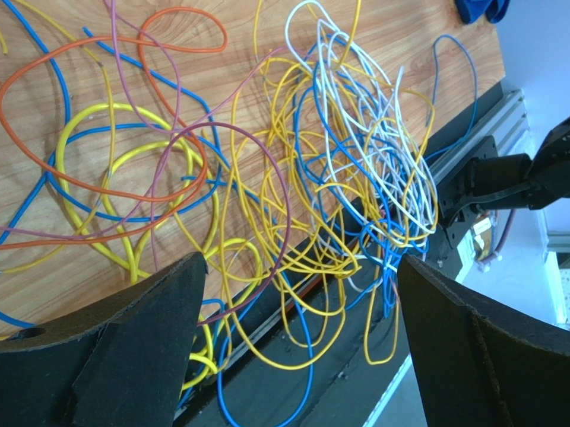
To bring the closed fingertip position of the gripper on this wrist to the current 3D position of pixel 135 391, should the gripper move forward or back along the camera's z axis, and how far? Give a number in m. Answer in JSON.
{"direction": "back", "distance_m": 0.060}

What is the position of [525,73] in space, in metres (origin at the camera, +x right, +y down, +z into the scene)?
(0.402, -0.235, 0.623)

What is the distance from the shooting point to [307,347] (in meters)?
0.253

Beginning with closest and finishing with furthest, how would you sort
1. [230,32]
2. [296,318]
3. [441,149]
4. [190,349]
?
[190,349] → [230,32] → [296,318] → [441,149]

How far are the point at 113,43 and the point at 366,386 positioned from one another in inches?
11.26

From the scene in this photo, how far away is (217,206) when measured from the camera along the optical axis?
0.220 meters

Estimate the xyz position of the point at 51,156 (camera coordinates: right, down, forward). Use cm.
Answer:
(-9.8, -2.4, 16.6)

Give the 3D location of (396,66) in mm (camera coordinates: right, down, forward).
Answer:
(108, -142, 368)

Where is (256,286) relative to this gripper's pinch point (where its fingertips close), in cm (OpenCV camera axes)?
(-2.4, 2.5, 9.3)

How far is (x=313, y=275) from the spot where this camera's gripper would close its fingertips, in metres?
0.128

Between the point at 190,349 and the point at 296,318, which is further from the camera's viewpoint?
the point at 296,318

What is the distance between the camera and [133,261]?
183 millimetres

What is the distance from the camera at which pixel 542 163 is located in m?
0.372

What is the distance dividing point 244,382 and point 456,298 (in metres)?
0.168

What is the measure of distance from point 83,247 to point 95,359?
11.8 centimetres

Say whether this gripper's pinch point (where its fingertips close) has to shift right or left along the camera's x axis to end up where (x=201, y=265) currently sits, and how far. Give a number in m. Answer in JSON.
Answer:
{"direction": "left", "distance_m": 0.037}

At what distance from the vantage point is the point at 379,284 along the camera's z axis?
1.025 feet

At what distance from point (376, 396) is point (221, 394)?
15.3 cm

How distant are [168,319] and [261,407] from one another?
155 mm

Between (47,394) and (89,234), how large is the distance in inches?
4.65

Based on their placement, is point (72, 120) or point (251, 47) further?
point (251, 47)

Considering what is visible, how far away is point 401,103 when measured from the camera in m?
0.371

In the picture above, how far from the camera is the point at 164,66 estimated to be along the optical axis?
0.206 metres

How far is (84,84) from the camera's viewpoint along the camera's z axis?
179 mm

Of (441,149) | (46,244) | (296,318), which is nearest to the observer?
(46,244)

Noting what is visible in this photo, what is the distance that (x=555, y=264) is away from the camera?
2.426 ft

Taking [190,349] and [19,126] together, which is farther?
[19,126]
